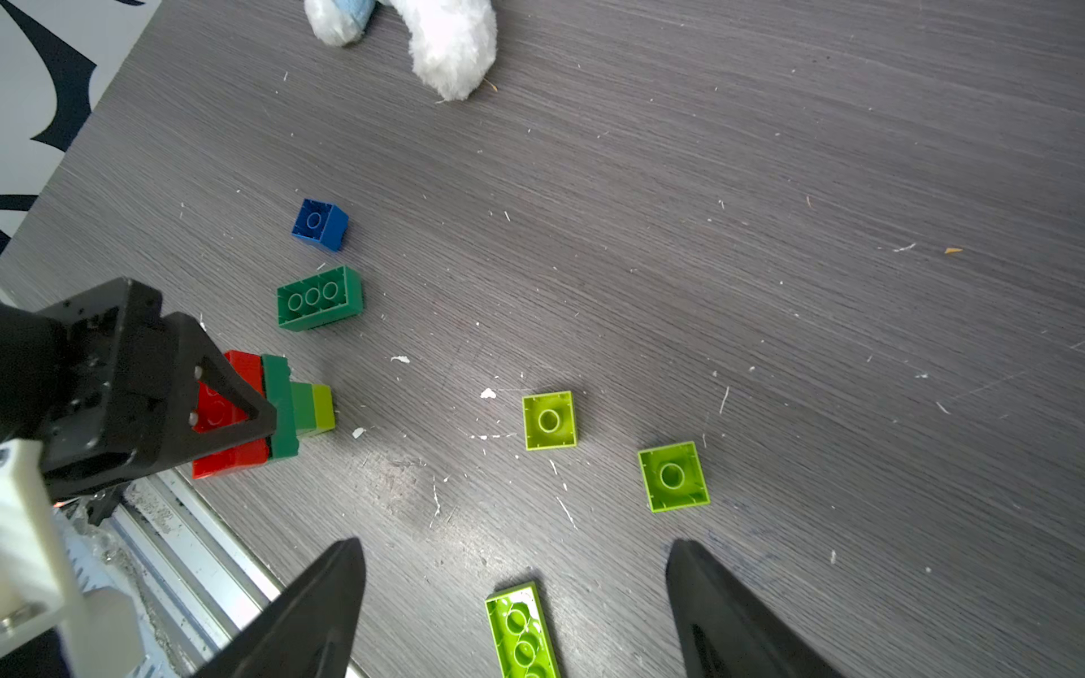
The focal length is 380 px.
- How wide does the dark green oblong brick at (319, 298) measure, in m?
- around 0.038 m
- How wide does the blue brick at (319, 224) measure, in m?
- around 0.041 m
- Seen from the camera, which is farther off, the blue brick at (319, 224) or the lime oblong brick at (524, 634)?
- the blue brick
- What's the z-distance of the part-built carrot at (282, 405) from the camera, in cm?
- around 24.4 cm
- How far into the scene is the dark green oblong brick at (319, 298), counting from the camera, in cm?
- around 29.6 cm
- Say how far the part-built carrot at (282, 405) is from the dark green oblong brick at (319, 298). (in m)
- around 0.088 m
